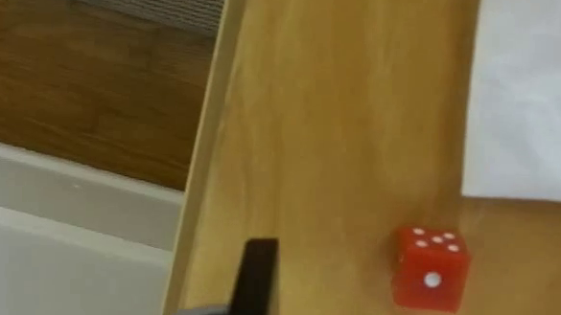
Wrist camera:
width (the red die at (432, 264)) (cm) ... 1.6
